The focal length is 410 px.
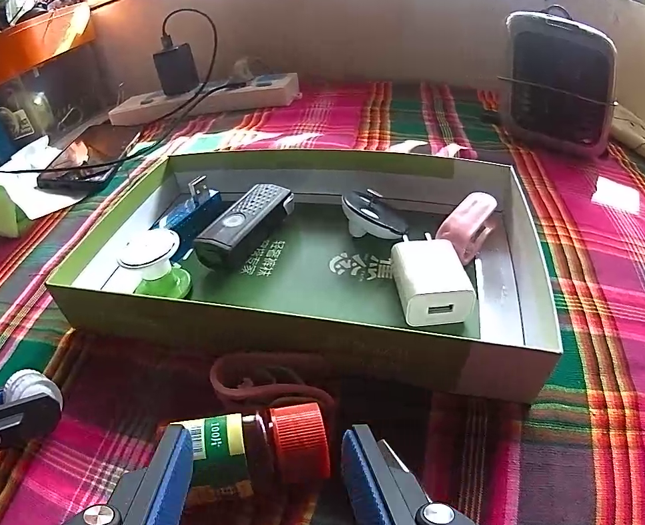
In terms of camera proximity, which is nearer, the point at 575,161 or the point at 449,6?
the point at 575,161

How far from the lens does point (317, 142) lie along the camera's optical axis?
0.357 meters

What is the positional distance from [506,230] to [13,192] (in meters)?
0.379

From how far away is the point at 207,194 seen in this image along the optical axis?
254 millimetres

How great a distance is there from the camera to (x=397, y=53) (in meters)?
0.513

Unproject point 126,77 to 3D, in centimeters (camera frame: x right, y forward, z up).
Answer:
(-32.6, 61.5, 34.1)

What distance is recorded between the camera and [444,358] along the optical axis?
14.6cm

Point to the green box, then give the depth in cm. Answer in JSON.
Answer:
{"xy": [300, 329], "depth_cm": 15.4}

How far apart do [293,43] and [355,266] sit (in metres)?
0.451

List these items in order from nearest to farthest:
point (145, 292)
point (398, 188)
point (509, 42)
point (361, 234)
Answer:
point (145, 292) < point (361, 234) < point (398, 188) < point (509, 42)

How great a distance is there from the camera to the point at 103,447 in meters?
0.145

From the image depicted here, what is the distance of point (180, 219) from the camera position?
0.775ft

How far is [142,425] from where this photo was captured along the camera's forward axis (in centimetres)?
15.5

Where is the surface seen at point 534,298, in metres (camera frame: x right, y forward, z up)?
(0.100, 0.174, -0.013)

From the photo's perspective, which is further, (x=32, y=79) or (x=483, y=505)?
(x=32, y=79)

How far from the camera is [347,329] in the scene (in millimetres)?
148

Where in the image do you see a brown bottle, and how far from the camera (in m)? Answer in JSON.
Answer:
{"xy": [260, 453], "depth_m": 0.120}

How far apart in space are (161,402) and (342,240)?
0.446ft

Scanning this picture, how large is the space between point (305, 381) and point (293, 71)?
1.701 ft
